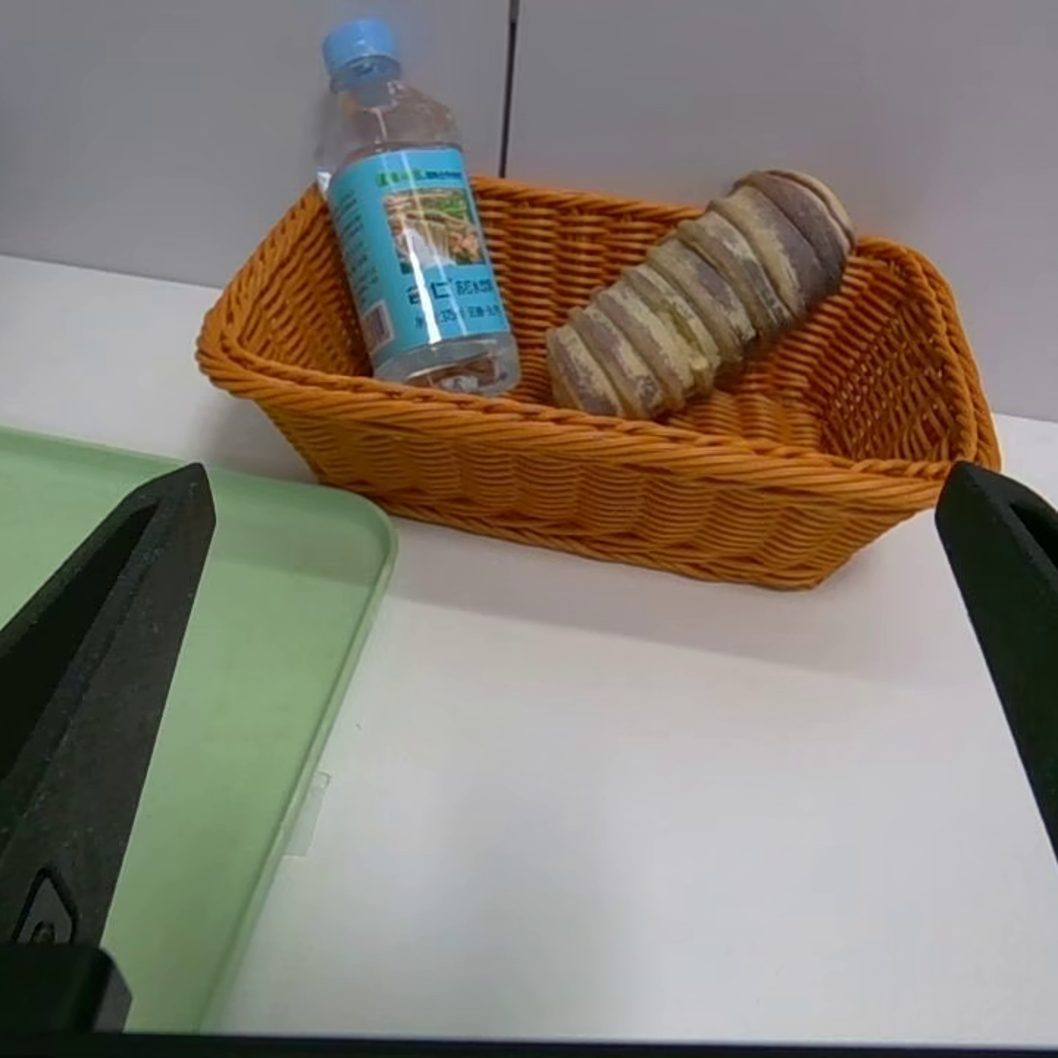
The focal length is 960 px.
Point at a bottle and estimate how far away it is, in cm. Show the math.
Location: (394, 178)
Edge pixels: (337, 232), (471, 194)
Span in the image = √((471 - 337)² + (232 - 194)²) = 139 px
Real span ≈ 6.0 cm
Distance from the camera = focal length · real span / span in the image = 960 · 6.0 / 139 = 41.4 cm
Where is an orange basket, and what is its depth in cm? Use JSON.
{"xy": [739, 490], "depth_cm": 33.1}
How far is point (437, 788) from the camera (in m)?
0.322
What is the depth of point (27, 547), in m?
0.389
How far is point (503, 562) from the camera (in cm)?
40.7
